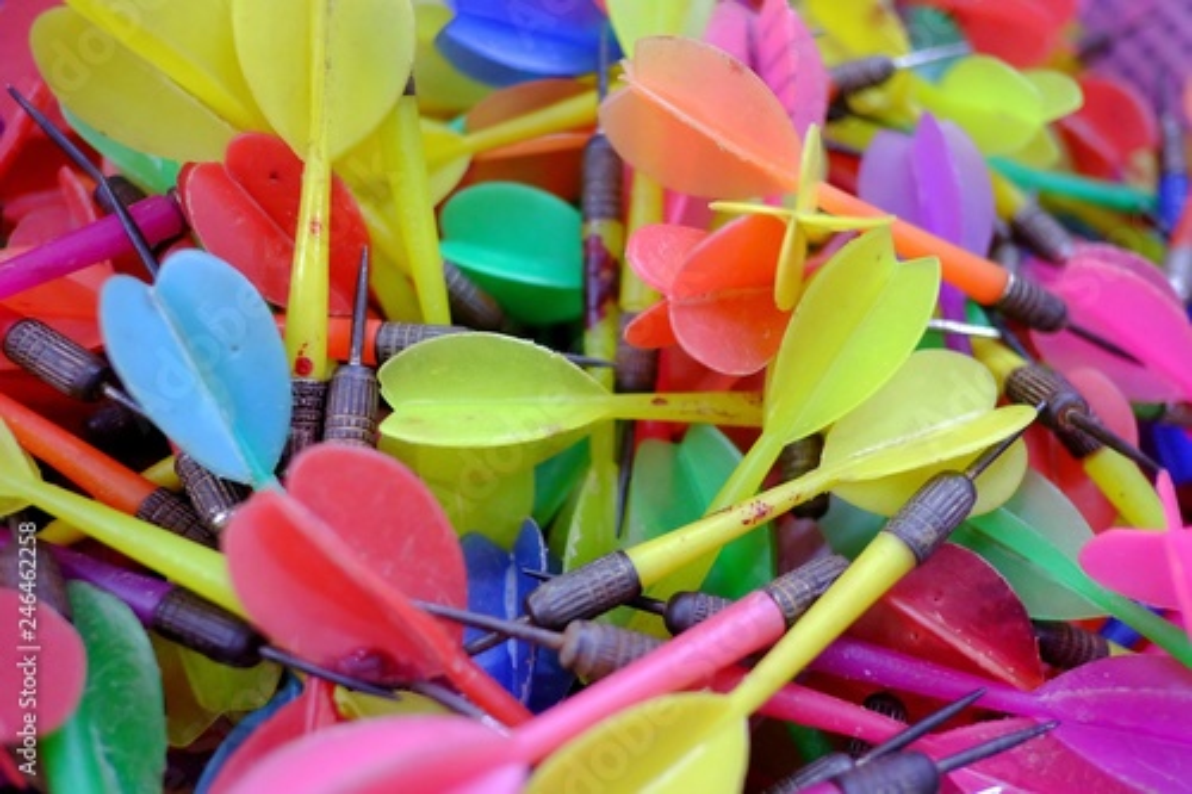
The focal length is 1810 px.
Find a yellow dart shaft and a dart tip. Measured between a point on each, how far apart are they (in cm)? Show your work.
Yellow dart shaft: pixel (828, 618), depth: about 30.4 cm
Dart tip: pixel (327, 673), depth: about 28.9 cm
Offset across the image: about 8.2 cm
Depth offset = 30.4 - 28.9 = 1.5 cm
Distance = sqrt(offset across the image^2 + depth offset^2) = sqrt(8.2^2 + 1.5^2) = 8.3 cm
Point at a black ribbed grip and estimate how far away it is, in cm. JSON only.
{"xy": [585, 592], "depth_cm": 30.3}
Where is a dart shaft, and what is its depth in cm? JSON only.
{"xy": [926, 246], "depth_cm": 36.4}
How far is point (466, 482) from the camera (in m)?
0.347
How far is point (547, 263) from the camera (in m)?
0.393
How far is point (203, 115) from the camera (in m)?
0.359
